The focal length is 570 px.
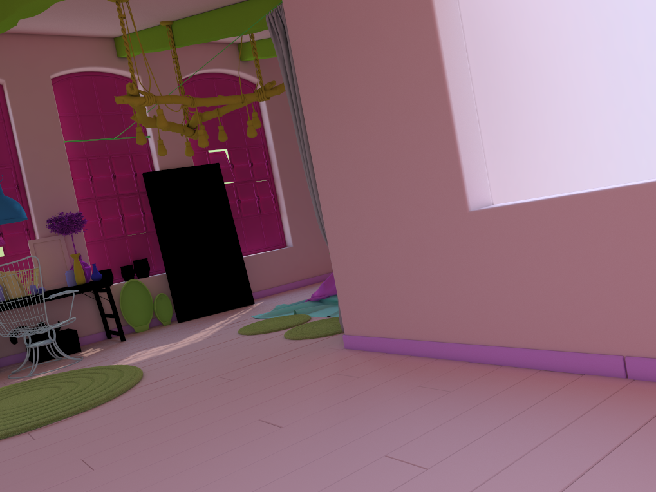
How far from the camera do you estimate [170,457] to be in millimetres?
2864

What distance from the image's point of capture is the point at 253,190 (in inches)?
377

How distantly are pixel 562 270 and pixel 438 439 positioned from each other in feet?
3.71

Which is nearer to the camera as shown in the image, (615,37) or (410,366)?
(410,366)

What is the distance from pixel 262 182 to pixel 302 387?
6424mm

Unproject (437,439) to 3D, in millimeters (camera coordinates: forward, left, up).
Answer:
(2481, -478, -844)

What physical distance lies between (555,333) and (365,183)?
1640 millimetres

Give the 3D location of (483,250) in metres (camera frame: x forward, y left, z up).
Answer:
(3.33, -0.91, -0.03)

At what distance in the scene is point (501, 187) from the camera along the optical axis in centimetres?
369

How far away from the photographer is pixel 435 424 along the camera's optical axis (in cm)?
265

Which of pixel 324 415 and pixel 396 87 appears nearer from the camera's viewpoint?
pixel 324 415

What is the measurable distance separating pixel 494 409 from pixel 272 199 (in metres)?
7.44

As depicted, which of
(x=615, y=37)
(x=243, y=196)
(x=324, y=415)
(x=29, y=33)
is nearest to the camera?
(x=324, y=415)

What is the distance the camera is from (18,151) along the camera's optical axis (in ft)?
24.2

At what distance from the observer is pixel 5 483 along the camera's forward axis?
294 cm

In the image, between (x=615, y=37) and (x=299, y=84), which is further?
(x=615, y=37)

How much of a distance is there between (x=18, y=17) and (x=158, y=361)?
3.12m

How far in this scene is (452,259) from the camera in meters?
3.52

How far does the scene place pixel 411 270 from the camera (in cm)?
382

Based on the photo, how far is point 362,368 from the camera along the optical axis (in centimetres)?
386

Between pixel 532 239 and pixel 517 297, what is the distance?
0.35m

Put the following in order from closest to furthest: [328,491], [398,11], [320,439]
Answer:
1. [328,491]
2. [320,439]
3. [398,11]

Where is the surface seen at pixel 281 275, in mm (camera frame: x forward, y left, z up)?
(9503, 772, -499)
